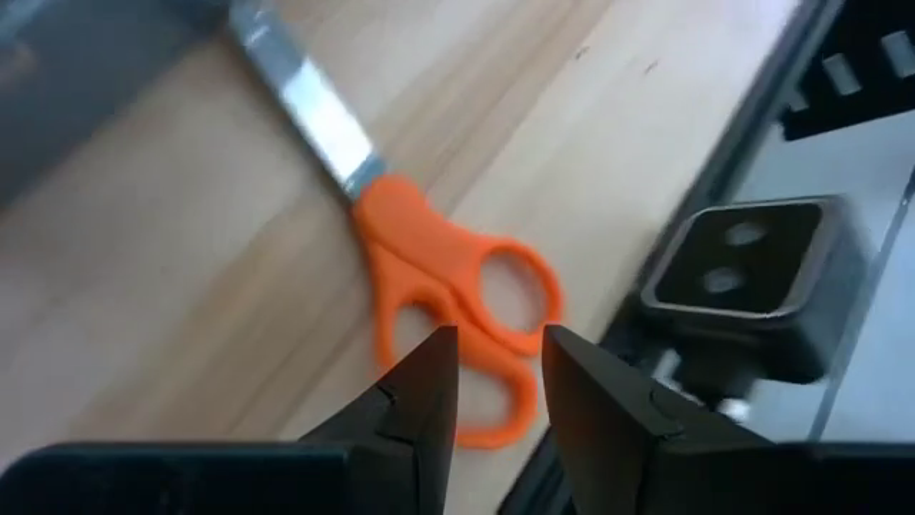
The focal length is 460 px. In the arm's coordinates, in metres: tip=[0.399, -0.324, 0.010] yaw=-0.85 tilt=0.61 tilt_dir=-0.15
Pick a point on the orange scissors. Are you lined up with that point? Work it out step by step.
Orange scissors: at (445, 292)
Going straight down, the gripper lands at: (470, 335)
Error right in the picture ≈ -0.007 m
Error up in the picture ≈ 0.012 m
Picture right, in the arm's axes = (cos(yaw), sin(yaw)) = (cos(-0.85), sin(-0.85)) = (0.660, -0.751)
Picture up, in the arm's axes = (-sin(yaw), cos(yaw)) = (0.751, 0.660)
Move = error right × picture right + error up × picture up = -0.007 × (0.660, -0.751) + 0.012 × (0.751, 0.660) = (0.004, 0.013) m
New position = tip + move = (0.399, -0.324) + (0.004, 0.013) = (0.403, -0.311) m
Distance to move = √(0.004² + 0.013²) = 0.014 m
Lined up (within 0.02 m)? 0.014 < 0.02, so yes
